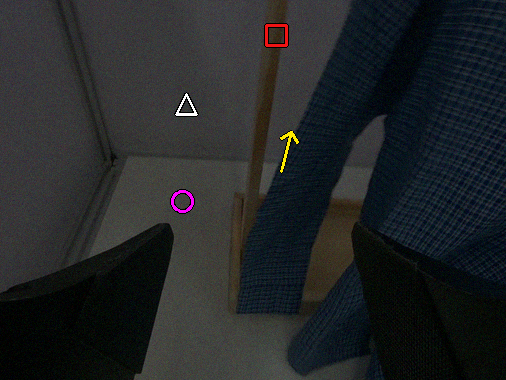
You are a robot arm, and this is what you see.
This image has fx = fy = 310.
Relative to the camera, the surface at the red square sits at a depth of 0.301 meters.
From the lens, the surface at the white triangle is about 0.723 meters away.
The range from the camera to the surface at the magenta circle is 0.683 meters.
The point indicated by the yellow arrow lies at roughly 0.789 meters from the camera.
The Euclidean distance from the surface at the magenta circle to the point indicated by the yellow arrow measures 0.326 meters.
